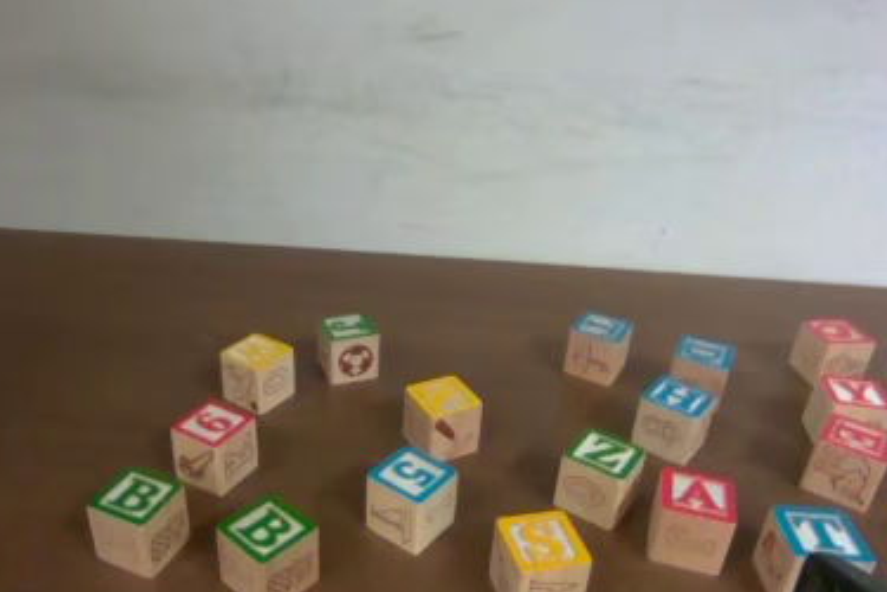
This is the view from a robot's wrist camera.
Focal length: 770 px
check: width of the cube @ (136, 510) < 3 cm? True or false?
False
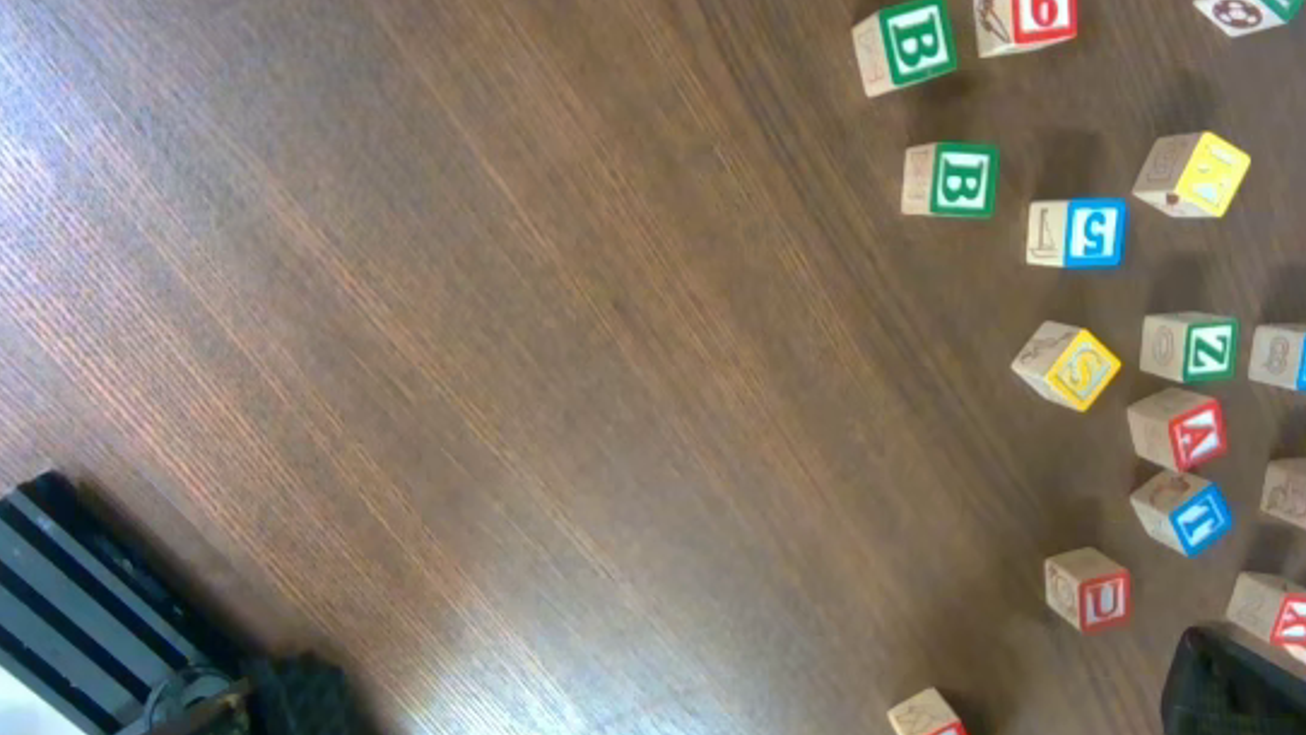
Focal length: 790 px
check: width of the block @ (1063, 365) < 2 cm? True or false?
False
